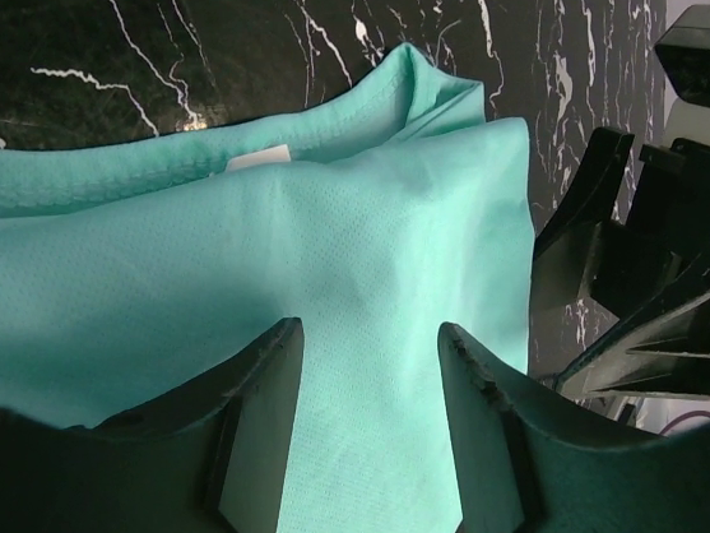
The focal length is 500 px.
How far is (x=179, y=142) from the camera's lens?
139 millimetres

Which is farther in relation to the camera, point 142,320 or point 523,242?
point 523,242

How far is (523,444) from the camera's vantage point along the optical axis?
0.07 metres

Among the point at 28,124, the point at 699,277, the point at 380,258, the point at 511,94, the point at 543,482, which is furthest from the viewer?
the point at 511,94

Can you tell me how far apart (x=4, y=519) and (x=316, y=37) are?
0.551 ft

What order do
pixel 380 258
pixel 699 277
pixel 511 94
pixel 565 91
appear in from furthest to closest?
pixel 565 91, pixel 511 94, pixel 699 277, pixel 380 258

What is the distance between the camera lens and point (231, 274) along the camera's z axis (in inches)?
5.44

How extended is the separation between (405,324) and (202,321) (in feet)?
0.24

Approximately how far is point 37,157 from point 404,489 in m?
0.16

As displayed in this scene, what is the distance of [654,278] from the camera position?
0.816 ft

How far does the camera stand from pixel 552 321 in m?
0.37

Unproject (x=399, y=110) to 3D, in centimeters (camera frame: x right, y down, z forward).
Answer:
(1.8, -6.4, 20.3)

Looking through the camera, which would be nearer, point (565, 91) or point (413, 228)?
point (413, 228)

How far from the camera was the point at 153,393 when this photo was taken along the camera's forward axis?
0.13 metres

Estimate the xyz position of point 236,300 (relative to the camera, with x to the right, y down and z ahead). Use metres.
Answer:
(-0.033, 0.009, 0.140)

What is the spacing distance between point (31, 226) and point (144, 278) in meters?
0.03

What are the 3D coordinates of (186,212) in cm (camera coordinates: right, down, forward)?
(-4.3, -1.4, 13.0)

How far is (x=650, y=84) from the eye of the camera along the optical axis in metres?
0.47

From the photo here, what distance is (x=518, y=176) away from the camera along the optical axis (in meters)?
0.22

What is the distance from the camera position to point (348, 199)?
155 millimetres

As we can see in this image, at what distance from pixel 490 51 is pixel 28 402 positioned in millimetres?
245

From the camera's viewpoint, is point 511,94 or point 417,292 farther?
point 511,94

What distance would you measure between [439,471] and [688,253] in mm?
157
